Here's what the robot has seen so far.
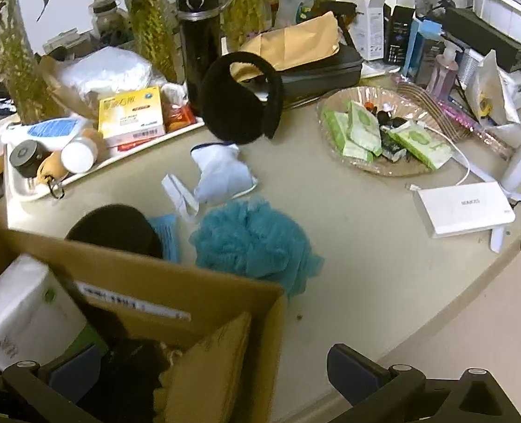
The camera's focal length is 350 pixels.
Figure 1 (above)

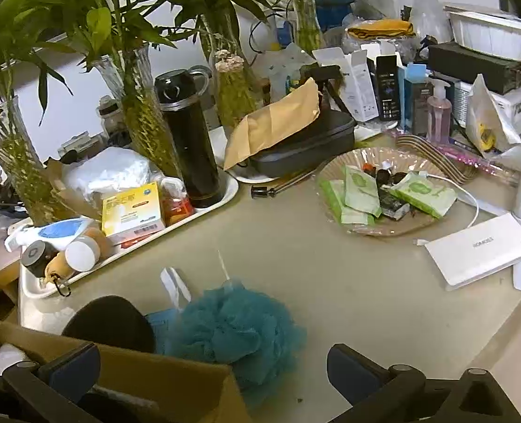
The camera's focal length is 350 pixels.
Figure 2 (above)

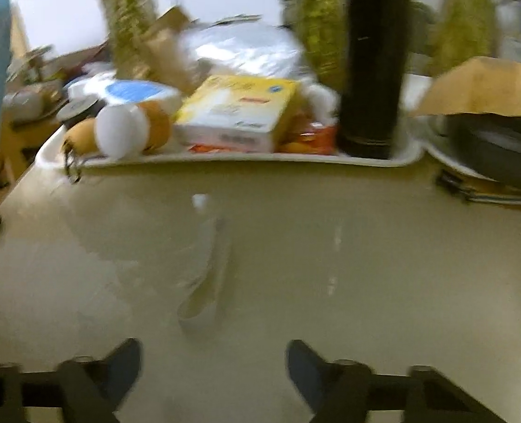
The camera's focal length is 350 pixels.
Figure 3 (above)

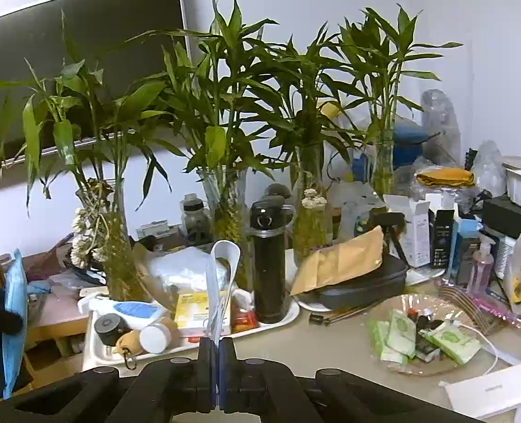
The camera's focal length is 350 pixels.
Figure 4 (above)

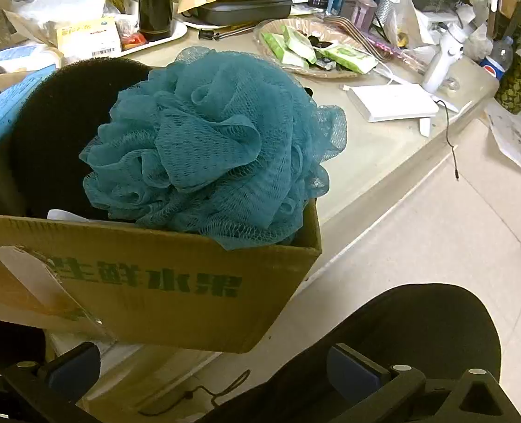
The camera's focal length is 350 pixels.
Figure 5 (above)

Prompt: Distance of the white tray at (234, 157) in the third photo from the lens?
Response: 288mm

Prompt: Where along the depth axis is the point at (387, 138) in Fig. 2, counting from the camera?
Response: 675mm

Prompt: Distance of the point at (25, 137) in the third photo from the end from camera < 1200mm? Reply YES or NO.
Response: YES

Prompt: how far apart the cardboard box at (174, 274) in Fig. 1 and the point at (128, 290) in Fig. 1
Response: 51mm

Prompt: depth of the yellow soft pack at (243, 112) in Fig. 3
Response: 308mm

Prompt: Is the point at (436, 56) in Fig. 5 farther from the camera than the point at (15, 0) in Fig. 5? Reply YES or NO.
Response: NO

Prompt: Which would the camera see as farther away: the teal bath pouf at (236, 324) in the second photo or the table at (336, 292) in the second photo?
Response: the table

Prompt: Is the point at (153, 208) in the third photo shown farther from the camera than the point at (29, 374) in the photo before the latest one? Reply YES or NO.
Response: NO

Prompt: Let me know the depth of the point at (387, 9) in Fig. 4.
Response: 1289mm

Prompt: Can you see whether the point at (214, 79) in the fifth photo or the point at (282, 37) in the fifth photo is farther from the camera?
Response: the point at (282, 37) in the fifth photo

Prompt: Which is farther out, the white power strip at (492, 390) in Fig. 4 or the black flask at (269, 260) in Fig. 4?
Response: the black flask

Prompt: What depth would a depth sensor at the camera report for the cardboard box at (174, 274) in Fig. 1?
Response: 218mm

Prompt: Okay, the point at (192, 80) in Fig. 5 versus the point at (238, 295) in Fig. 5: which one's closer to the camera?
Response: the point at (192, 80) in Fig. 5

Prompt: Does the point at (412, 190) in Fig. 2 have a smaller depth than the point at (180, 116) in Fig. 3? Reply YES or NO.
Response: NO

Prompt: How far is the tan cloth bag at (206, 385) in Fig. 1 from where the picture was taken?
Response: 191mm

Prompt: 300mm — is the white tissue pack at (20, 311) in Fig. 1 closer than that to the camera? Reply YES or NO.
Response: YES

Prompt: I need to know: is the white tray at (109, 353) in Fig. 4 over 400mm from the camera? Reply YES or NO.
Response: YES

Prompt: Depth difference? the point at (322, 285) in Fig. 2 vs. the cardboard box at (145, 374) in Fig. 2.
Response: 222mm

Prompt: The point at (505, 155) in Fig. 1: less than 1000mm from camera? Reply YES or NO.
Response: YES

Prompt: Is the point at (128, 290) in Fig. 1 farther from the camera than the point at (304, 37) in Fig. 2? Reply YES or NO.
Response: NO

